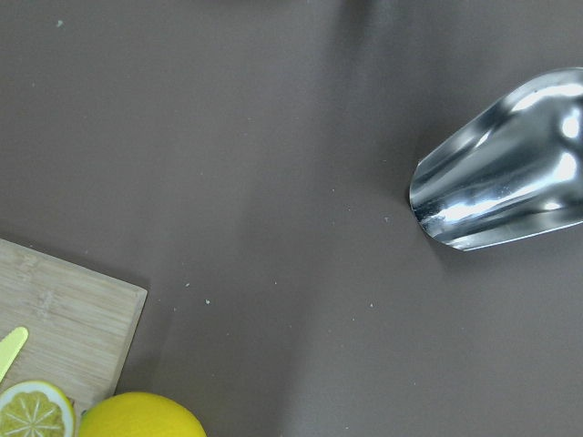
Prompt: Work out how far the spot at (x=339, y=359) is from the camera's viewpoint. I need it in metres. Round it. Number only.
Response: 0.30

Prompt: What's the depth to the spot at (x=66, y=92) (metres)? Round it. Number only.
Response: 0.33

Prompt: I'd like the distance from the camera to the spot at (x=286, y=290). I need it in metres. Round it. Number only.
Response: 0.31

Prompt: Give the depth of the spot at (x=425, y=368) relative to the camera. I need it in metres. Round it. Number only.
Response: 0.30

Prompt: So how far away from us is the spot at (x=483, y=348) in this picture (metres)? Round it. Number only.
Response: 0.30

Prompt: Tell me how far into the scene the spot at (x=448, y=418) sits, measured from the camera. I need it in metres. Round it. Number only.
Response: 0.29

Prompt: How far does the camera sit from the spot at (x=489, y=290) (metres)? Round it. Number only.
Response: 0.30

